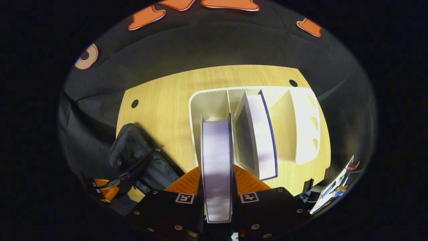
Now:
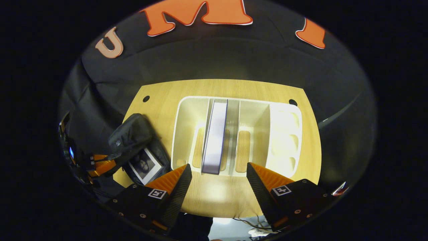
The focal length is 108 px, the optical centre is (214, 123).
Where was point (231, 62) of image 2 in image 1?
[229, 47]
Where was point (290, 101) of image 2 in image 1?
[290, 81]
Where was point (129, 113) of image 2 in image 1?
[120, 125]
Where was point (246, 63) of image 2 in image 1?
[245, 48]
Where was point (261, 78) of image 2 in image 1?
[259, 62]
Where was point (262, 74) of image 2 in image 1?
[260, 57]
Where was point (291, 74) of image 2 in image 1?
[289, 56]
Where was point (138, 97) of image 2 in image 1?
[125, 103]
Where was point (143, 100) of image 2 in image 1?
[132, 106]
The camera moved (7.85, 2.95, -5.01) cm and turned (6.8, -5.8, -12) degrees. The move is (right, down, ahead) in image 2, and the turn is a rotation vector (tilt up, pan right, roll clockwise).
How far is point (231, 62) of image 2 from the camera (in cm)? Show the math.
In image 1: (229, 47)
Lens distortion: too large to triangulate
Depth by eye ≈ 37.6 cm
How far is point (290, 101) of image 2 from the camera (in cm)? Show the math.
In image 1: (290, 81)
Lens distortion: too large to triangulate
Depth by eye ≈ 43.8 cm
